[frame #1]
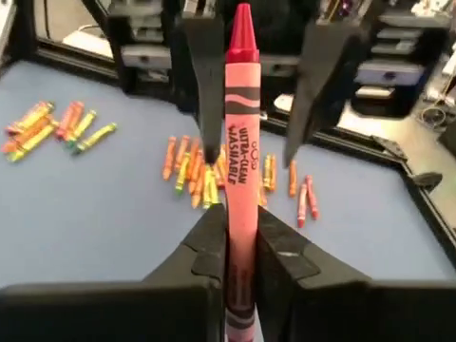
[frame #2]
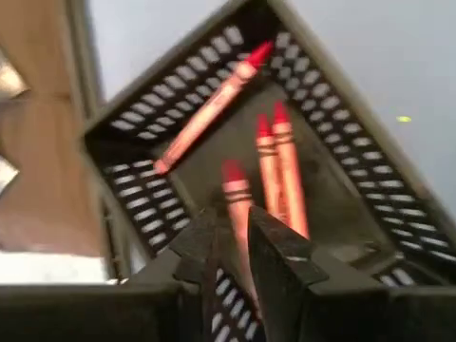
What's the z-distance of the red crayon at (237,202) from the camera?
Roughly 7 in.
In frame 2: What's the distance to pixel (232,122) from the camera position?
Roughly 7 in.
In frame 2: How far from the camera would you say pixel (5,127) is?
Around 9 in.
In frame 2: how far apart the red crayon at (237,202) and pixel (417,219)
That's roughly 3 in.
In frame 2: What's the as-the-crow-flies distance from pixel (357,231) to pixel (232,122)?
About 4 in apart.
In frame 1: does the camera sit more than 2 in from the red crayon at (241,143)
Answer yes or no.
Yes.
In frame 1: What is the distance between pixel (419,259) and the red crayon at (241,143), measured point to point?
Close to 18 in.
